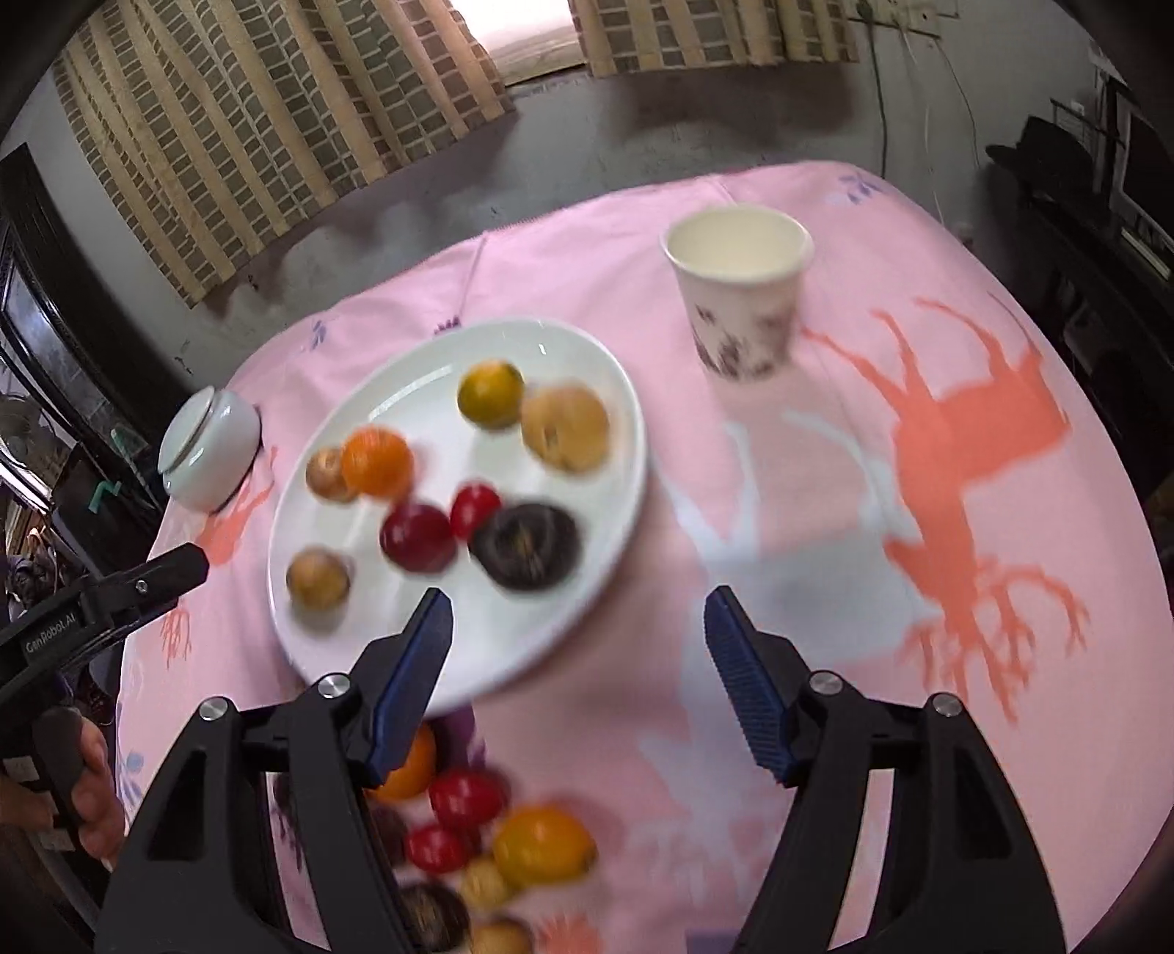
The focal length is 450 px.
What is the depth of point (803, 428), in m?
0.208
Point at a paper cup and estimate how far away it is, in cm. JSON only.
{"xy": [742, 290], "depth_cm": 17.1}
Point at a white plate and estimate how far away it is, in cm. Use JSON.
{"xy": [412, 375], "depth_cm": 31.2}
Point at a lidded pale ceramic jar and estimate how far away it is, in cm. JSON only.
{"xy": [210, 448], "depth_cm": 32.9}
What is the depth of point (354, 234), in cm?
79.3
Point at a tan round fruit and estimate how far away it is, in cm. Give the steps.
Pixel: (566, 428)
Edges: (556, 384), (576, 474)
Size in the image = √((576 − 556)² + (474 − 384)²) = 92 px
Physical size ≈ 4.7 cm
Distance from the camera = focal length × physical size ÷ size in the image = 450 × 4.7 ÷ 92 = 23.0 cm
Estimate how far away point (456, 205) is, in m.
0.777
